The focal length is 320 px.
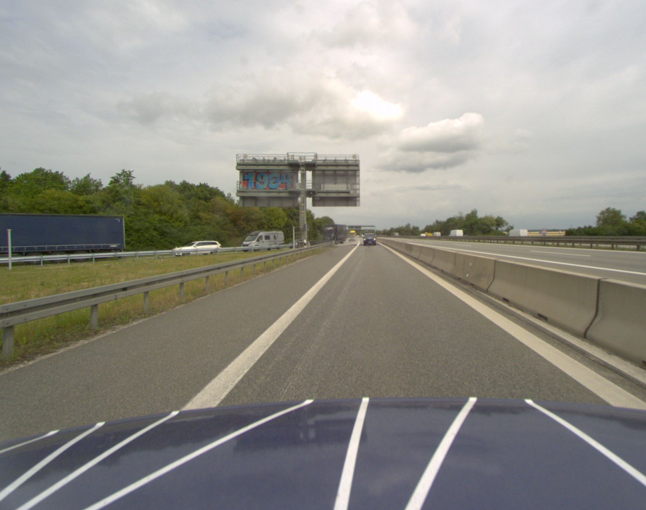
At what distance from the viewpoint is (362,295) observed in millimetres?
8604

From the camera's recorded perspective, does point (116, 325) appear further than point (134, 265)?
No

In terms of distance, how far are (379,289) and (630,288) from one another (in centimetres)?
676

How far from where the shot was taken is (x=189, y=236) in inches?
1672

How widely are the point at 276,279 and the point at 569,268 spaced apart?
40.2ft

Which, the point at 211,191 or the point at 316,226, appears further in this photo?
the point at 316,226

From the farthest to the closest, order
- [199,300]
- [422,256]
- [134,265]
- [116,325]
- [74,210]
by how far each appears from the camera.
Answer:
[74,210]
[134,265]
[422,256]
[199,300]
[116,325]

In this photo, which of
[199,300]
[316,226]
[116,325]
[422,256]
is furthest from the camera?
[316,226]

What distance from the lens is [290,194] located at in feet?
123

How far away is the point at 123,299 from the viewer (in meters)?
7.02

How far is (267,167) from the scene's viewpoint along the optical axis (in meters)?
37.6

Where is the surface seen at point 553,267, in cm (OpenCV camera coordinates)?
(999, 57, 1251)

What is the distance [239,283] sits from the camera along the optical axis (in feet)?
40.9

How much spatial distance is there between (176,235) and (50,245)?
1354cm

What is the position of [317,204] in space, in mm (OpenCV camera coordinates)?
(-469, -6177, 38556)

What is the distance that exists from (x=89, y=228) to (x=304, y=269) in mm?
23375

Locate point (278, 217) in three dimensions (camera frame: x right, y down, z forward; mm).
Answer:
(-7697, -6875, 58557)

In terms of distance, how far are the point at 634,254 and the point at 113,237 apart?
119 ft

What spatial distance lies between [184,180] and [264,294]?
6398 centimetres

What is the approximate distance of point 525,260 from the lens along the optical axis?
1580 centimetres

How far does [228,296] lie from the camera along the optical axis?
990cm

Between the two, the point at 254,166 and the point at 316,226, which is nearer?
the point at 254,166

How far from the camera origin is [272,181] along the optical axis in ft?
126
